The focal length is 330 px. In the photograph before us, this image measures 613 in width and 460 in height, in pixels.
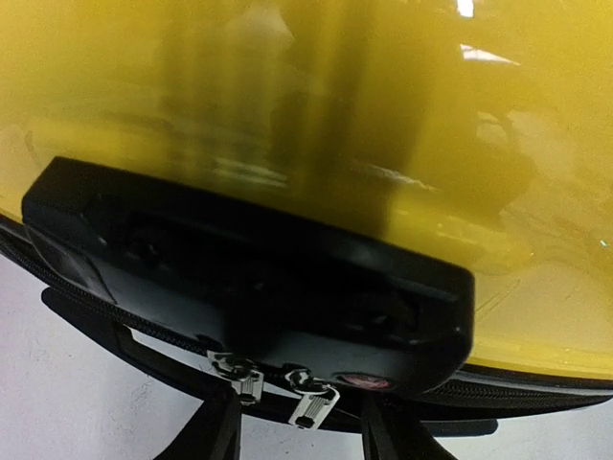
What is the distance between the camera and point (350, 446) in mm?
180

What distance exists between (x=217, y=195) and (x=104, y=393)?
0.216 m

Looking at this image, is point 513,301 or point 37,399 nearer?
point 513,301

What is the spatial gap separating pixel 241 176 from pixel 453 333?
38mm

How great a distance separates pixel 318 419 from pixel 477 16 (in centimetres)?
10.4

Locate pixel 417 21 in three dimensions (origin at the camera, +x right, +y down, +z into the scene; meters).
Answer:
(0.013, -0.024, 0.030)

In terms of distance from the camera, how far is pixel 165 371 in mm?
112

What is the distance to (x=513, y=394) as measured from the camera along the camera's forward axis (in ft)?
0.273

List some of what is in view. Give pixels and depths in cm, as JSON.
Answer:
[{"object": "black lock block", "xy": [250, 260], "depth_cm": 4.3}]

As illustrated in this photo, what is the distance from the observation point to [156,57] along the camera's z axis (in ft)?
0.122

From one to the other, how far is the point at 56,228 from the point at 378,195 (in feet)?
0.172

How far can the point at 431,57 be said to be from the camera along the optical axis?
3.3 cm

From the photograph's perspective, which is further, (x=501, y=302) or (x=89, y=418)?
(x=89, y=418)

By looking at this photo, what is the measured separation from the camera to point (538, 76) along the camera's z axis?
0.031 meters

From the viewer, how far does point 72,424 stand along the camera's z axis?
16.3 cm

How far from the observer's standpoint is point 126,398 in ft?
0.595

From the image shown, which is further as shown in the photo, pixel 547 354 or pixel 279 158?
pixel 547 354

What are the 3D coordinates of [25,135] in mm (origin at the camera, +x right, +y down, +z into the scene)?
(-58, -20, 51)
